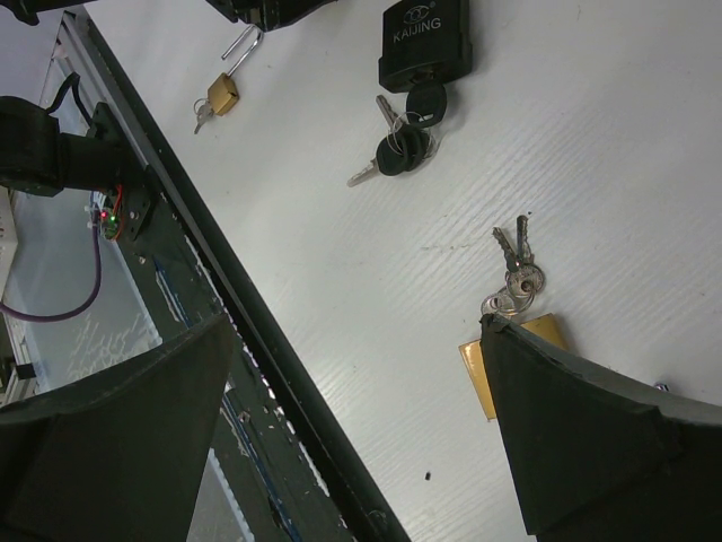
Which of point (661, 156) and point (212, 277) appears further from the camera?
point (212, 277)

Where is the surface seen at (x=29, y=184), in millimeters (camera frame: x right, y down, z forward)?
(-343, -91, 452)

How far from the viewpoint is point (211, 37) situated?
42.9 cm

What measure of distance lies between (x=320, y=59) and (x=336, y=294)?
18.3cm

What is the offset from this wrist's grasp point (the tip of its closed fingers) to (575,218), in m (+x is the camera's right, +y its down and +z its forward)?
(0.116, -0.045, 0.083)

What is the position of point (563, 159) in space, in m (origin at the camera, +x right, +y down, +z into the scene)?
(0.109, -0.061, 0.236)

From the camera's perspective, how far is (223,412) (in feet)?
1.370

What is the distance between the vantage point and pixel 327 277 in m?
0.342

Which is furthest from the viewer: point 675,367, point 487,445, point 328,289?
point 328,289

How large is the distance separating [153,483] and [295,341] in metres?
0.275

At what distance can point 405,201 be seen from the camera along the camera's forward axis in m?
0.297

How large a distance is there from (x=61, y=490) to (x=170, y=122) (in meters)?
0.486

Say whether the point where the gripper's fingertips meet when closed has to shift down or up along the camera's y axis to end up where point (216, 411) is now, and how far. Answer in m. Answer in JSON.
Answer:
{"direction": "down", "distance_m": 0.025}

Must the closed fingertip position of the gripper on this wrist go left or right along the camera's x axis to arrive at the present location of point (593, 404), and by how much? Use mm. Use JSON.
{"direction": "right", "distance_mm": 44}

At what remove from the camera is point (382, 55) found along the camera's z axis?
0.275 meters

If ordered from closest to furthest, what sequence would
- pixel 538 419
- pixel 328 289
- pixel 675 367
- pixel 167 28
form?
pixel 538 419
pixel 675 367
pixel 328 289
pixel 167 28

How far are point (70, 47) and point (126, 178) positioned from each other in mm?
292

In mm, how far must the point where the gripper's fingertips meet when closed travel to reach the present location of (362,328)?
175

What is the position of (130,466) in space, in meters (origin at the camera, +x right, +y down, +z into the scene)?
(-0.044, 0.037, 0.083)

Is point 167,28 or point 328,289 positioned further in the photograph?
point 167,28

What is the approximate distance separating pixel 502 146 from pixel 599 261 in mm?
84

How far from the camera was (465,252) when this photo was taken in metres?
0.272

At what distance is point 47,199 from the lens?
0.707 m

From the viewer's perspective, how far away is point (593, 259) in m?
0.228

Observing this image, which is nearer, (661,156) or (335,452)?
(661,156)

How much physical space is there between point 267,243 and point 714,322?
30.9cm

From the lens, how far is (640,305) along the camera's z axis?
8.49 inches
